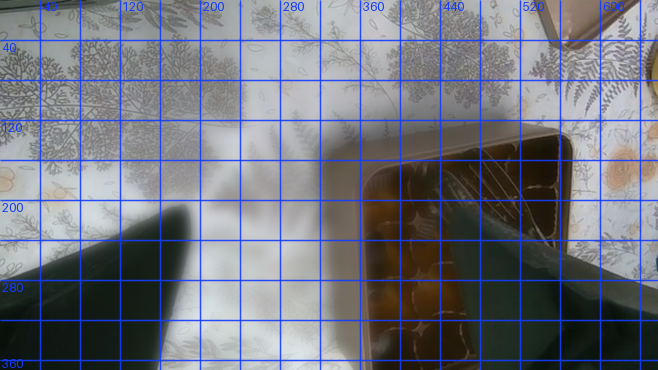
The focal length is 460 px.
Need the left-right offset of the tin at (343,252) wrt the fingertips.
14 mm to the right
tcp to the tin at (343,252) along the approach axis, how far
80 mm
